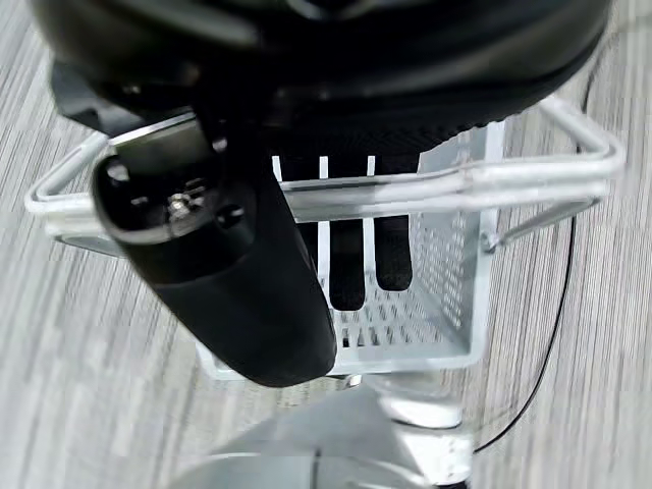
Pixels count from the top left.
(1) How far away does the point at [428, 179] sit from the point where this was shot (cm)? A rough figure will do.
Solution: I'd estimate 9 cm.
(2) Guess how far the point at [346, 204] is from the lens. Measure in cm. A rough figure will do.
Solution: That's 10 cm.
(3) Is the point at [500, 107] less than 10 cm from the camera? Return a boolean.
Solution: true
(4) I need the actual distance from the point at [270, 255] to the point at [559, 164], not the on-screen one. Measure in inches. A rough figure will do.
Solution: That's roughly 3 in.
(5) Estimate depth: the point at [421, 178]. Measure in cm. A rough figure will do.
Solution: The point at [421, 178] sits about 9 cm away.
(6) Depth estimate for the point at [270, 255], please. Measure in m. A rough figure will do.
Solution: Its depth is about 0.07 m.
